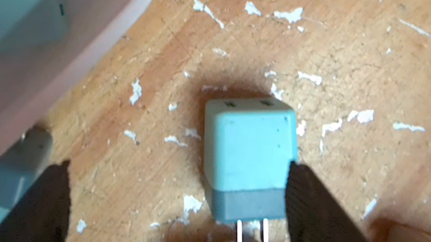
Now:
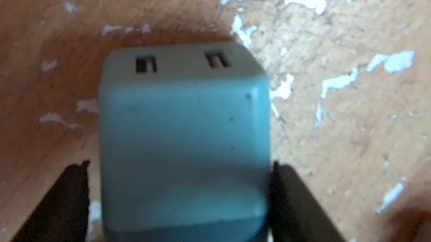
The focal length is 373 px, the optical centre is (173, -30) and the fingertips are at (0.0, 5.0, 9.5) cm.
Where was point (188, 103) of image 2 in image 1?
[256, 120]
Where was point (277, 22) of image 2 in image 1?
[295, 88]
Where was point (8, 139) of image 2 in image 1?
[147, 151]
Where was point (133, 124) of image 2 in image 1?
[228, 130]
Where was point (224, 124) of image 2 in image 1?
[274, 132]
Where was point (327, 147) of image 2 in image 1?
[327, 169]
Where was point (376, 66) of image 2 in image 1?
[353, 118]
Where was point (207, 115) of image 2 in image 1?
[266, 127]
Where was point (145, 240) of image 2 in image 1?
[233, 196]
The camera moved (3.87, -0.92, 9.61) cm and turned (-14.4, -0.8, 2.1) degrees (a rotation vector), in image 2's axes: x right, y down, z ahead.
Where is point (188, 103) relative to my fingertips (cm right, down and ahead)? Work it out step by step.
Match in image 1: (256, 120)
Lens distortion: small, but non-square pixels can throw off triangulation
Estimated depth ≈ 8.1 cm
Right of the camera ≈ 0.3 cm
Down from the camera ≈ 2.7 cm
Offset = (right, down, depth) − fingertips = (0.3, 2.7, 8.1) − (0.0, 5.0, 9.5) = (0.3, -2.3, -1.4) cm
Is that point where the fingertips would close? no
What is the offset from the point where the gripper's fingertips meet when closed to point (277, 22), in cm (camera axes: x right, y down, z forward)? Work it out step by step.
Match in image 1: (295, 88)
Lens distortion: small, but non-square pixels can throw off triangulation
Estimated depth ≈ 11.0 cm
Right of the camera = (x − centre x) × depth / focal length = (277 − 173) × 11.0 / 373 = 3.1 cm
Down from the camera = (y − centre y) × depth / focal length = (22 − (-30)) × 11.0 / 373 = 1.5 cm
Offset = (right, down, depth) − fingertips = (3.1, 1.5, 11.0) − (0.0, 5.0, 9.5) = (3.1, -3.5, 1.5) cm
Is that point where the fingertips would close? no
